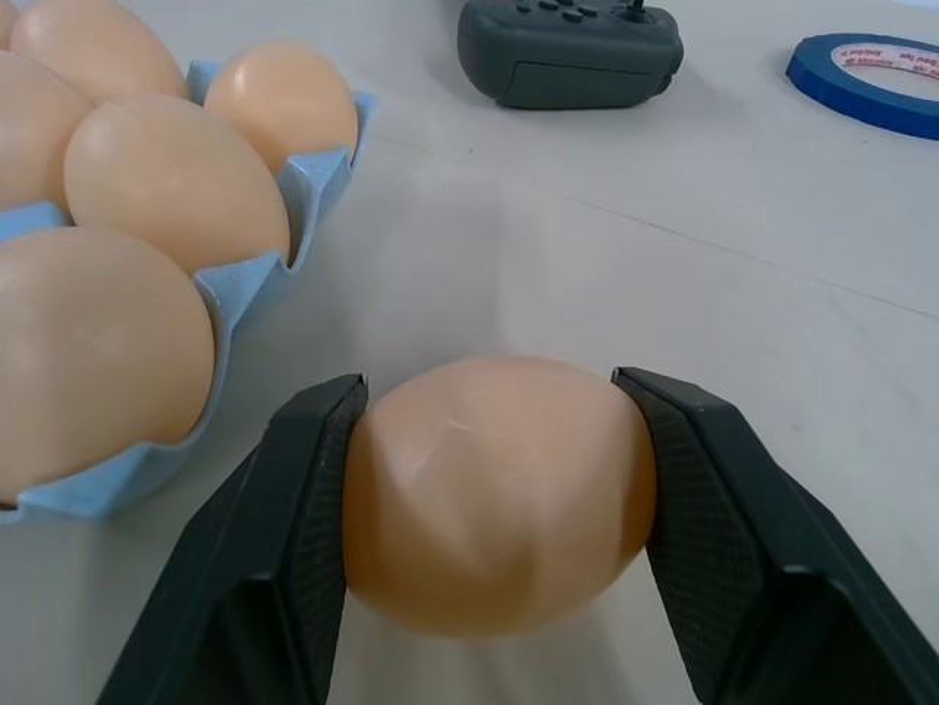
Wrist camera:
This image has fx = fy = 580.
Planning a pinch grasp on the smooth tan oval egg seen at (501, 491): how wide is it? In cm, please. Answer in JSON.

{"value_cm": 4.3}

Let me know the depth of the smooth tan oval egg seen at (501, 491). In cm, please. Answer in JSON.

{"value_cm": 7.3}

